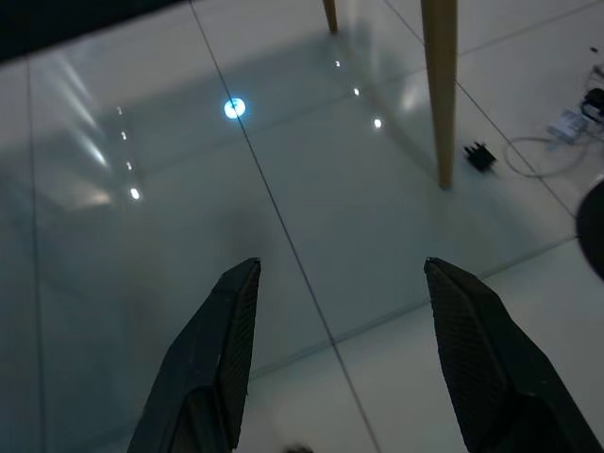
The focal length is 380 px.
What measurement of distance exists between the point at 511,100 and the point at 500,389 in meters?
1.005

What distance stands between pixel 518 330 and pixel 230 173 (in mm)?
835

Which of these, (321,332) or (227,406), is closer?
(227,406)

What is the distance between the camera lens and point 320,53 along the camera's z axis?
1039 millimetres

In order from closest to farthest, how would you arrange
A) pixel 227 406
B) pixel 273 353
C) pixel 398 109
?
pixel 227 406
pixel 273 353
pixel 398 109

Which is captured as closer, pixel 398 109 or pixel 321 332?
pixel 321 332

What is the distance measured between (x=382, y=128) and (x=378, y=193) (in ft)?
0.571

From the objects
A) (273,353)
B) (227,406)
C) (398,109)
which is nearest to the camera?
(227,406)

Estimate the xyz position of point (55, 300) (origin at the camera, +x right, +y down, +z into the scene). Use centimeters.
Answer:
(-50.9, 16.7, 79.6)

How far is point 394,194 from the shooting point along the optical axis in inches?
32.19

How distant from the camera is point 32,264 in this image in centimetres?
82.7

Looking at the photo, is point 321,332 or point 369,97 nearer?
point 321,332

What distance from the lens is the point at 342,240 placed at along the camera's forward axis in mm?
786

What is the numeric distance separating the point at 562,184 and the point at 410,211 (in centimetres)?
32.1

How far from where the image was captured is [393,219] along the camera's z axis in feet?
2.610

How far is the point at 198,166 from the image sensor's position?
892mm

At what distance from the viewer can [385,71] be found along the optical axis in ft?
3.229

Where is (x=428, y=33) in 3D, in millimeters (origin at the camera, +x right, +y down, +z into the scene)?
(168, -248, 514)

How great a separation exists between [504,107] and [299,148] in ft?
1.597

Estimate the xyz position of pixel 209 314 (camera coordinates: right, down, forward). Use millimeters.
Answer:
(-19, 20, 81)

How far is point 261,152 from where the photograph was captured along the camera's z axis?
35.23 inches

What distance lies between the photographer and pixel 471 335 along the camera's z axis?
8.0 centimetres

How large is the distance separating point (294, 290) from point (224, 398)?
0.683m
